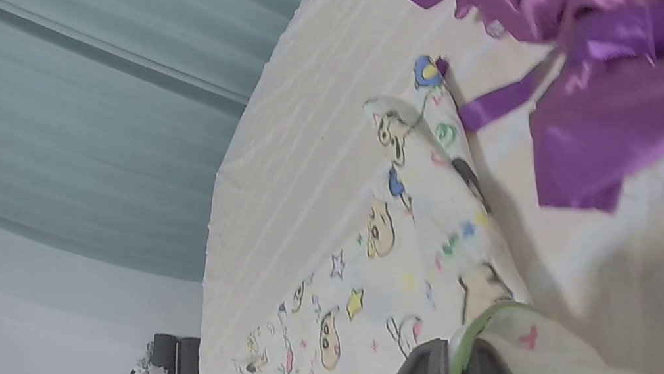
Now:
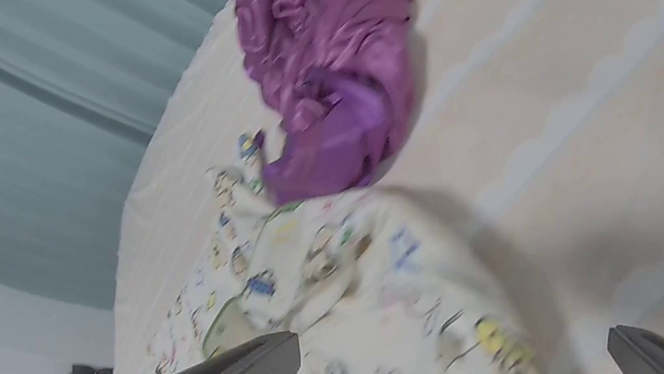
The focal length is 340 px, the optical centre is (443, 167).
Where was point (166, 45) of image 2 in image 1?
[256, 11]
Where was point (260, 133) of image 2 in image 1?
[441, 60]
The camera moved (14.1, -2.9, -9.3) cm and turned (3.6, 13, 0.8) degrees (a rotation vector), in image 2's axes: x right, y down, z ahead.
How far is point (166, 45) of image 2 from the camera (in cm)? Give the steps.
Match in image 1: (256, 11)
Lens distortion: too large to triangulate
Estimated depth ≈ 110.1 cm
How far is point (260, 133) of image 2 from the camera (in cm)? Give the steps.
Match in image 1: (441, 60)
Lens distortion: too large to triangulate
Estimated depth ≈ 34.7 cm
